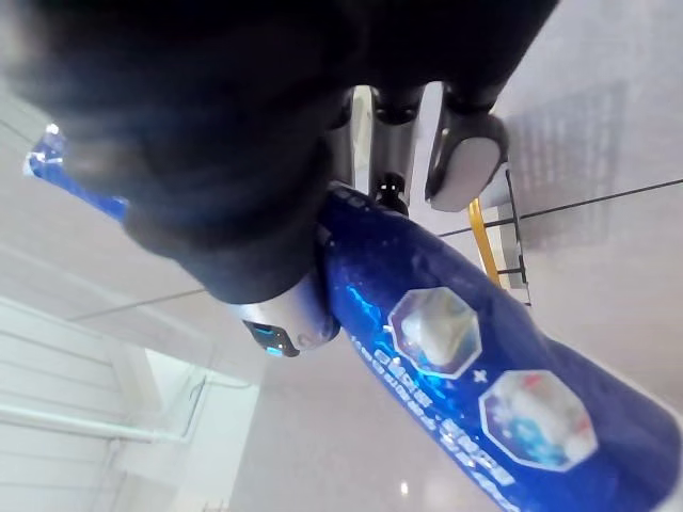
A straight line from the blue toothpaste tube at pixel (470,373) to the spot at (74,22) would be 4 in long.
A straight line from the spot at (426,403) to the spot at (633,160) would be 18 in long.
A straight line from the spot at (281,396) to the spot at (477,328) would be 43 in long.
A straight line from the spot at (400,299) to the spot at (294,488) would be 41 in long.
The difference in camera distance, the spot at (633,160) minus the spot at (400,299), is 11 in.
